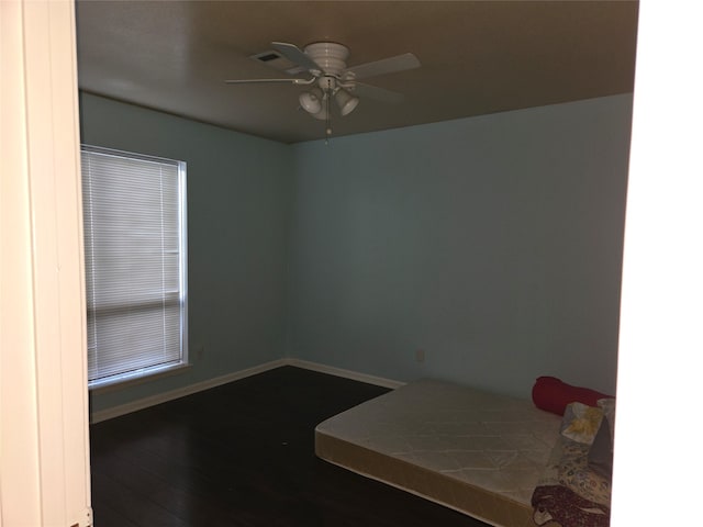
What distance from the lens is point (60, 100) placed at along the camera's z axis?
0.69 metres

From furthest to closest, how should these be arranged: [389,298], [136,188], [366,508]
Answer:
[389,298]
[136,188]
[366,508]

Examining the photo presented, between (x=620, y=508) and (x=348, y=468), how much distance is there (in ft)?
9.50

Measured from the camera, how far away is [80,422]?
2.46 feet

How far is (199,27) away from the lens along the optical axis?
2303 mm

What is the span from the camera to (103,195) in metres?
3.70

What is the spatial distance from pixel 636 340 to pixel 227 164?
466cm

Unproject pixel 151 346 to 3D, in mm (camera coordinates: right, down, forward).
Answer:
(-1791, 741, 4195)

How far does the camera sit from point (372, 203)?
4742 mm

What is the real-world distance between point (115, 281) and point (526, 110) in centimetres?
362

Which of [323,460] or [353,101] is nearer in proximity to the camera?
[353,101]

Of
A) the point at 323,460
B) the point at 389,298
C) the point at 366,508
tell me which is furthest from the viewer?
the point at 389,298

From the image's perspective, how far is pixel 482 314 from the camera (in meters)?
4.13

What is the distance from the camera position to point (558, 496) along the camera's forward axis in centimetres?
222

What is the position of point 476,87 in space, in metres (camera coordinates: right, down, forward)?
(0.86, -1.21, 3.23)

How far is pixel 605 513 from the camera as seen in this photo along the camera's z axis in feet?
6.84

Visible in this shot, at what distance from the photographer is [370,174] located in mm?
4746

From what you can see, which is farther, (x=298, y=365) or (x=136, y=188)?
(x=298, y=365)

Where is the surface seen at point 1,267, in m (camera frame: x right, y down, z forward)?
(-0.49, 0.01, 0.66)

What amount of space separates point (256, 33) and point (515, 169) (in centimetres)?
244

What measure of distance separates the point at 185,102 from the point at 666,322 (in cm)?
391

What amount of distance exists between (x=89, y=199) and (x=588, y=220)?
382 cm

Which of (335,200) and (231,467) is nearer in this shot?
(231,467)
